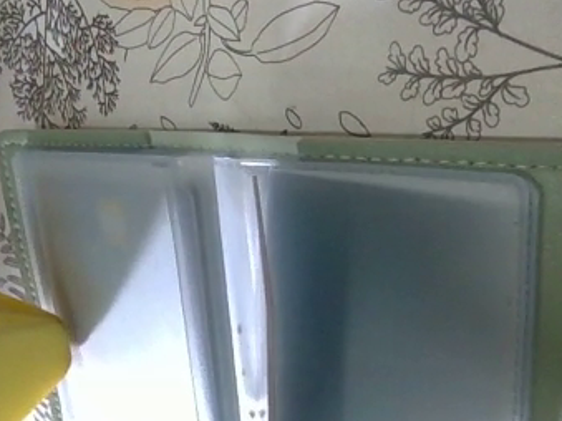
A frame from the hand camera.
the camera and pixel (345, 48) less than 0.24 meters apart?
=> Yes
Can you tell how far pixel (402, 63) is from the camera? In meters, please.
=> Approximately 0.110 meters.
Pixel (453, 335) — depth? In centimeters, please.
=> It's roughly 11.1 centimeters from the lens.
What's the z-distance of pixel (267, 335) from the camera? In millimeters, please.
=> Close to 133 millimeters.
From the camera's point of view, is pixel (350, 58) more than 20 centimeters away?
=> No
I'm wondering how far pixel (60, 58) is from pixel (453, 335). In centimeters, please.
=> About 11.7 centimeters apart.
